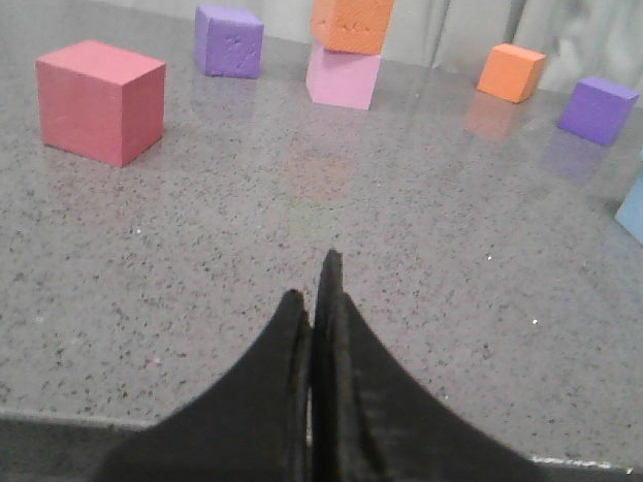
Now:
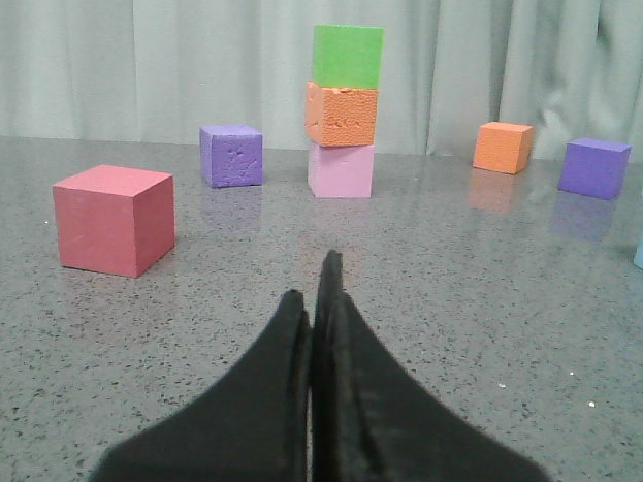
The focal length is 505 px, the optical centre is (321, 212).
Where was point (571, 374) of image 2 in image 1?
[534, 322]
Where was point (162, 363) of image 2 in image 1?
[144, 263]
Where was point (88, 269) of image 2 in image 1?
[71, 151]
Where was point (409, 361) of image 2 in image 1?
[384, 291]
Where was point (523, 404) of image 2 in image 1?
[485, 345]
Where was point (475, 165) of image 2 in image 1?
[479, 88]
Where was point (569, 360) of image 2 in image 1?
[534, 308]
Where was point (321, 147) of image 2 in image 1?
[325, 49]
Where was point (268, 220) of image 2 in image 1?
[261, 121]
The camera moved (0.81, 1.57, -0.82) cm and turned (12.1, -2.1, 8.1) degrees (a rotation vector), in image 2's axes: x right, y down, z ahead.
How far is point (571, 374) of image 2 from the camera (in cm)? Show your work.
Match in image 1: (534, 322)
Lens distortion: small
Without the rotation = (534, 322) rotated by (-12.1, 2.1, -8.1) degrees = (594, 407)
Disparity in y = 407 - 374 = 33 px
Pixels from centre = 407 - 212 = 195 px
Depth = (focal length * move down - pixels from centre * move ahead) / disparity = (505 * 1.57 - 195 * (-0.82)) / 33 = (792.85 - (-159.9)) / 33 = 952.75 / 33 = 28.9 cm
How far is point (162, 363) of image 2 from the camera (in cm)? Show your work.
Match in image 1: (144, 263)
Lens distortion: small
Without the rotation = (144, 263) rotated by (-12.1, 2.1, -8.1) degrees = (173, 398)
Disparity in y = 398 - 363 = 35 px
Pixels from centre = 398 - 212 = 186 px
Depth = (focal length * move down - pixels from centre * move ahead) / disparity = (505 * 1.57 - 186 * (-0.82)) / 35 = (792.85 - (-152.52)) / 35 = 945.37 / 35 = 27.0 cm
